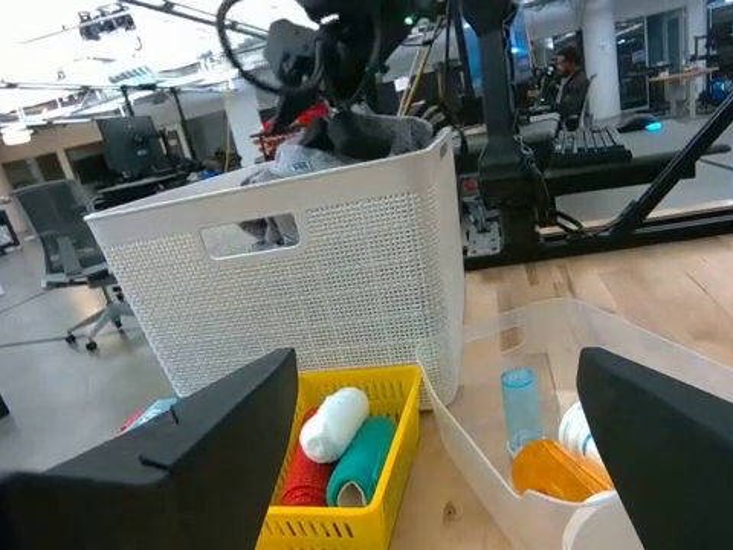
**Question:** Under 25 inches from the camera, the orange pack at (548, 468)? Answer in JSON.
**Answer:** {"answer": true}

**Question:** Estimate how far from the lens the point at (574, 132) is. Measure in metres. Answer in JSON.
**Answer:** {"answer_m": 1.274}

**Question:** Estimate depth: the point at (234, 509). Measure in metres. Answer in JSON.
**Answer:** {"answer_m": 0.077}

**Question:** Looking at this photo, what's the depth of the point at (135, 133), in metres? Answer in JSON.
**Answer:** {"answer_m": 3.757}

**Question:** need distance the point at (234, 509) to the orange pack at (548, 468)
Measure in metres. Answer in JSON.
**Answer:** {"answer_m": 0.240}

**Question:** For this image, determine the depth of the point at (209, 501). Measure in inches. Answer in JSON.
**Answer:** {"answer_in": 2.7}

